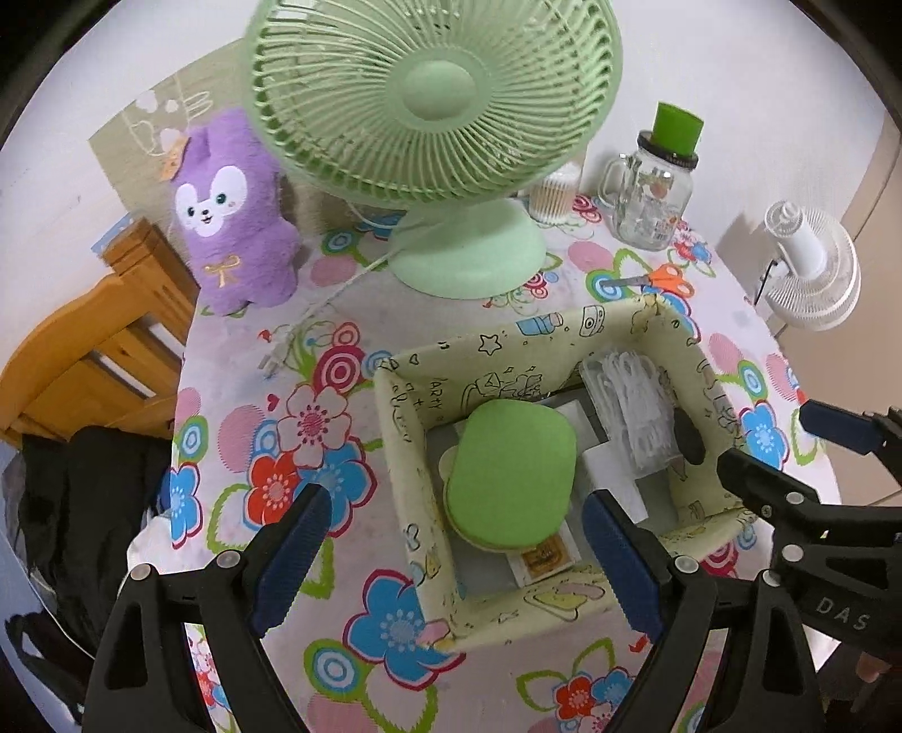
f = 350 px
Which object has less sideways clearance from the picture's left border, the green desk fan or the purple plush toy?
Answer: The purple plush toy
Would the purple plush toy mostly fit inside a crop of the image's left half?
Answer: Yes
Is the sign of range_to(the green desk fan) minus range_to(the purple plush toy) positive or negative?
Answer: Negative
